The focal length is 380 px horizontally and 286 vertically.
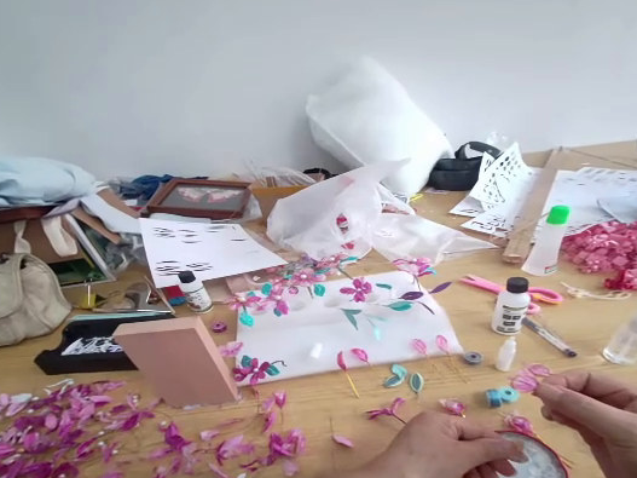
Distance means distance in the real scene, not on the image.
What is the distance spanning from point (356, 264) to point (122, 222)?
444mm

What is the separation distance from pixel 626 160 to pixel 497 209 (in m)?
0.52

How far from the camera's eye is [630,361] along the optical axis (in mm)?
396

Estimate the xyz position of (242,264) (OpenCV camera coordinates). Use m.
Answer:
(-0.130, 0.059, 0.644)

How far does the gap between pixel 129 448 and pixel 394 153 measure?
35.99 inches

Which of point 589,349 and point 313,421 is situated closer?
point 313,421

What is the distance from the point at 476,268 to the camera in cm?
61.2

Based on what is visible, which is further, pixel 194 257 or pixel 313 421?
pixel 194 257

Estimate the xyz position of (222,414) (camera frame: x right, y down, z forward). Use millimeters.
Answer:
(-104, 249, 376)

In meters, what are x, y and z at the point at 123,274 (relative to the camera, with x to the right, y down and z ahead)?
(-0.385, 0.094, 0.733)

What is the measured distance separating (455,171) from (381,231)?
0.38 m

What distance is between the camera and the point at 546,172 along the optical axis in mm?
1018

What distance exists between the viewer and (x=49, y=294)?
0.58 meters

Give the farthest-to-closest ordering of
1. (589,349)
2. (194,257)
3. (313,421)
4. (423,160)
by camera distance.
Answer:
(423,160)
(194,257)
(589,349)
(313,421)

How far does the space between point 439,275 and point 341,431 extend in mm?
356

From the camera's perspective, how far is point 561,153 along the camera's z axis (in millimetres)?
1155

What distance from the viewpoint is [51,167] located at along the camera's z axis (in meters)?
0.62

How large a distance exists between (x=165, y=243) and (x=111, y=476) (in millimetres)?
482

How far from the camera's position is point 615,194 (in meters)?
0.81

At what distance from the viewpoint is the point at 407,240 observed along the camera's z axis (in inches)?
27.70

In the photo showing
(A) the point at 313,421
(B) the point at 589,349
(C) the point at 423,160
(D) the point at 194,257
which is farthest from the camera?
(C) the point at 423,160

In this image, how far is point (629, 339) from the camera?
39.2 centimetres
